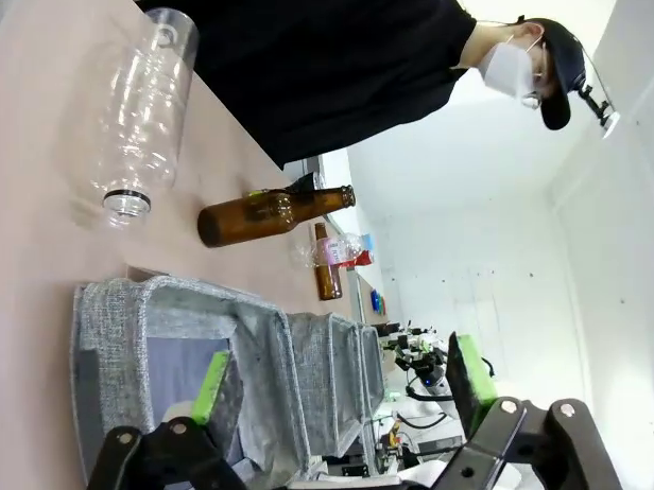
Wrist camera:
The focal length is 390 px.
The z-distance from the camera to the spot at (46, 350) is 0.21 m.
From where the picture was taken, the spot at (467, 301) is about 3.73 m away.
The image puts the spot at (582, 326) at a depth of 3.17 m.
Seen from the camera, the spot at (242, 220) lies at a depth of 0.45 m.
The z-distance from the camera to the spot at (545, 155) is 2.96 m.
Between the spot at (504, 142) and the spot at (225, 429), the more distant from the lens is the spot at (504, 142).
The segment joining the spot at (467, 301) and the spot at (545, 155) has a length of 1.65 m.
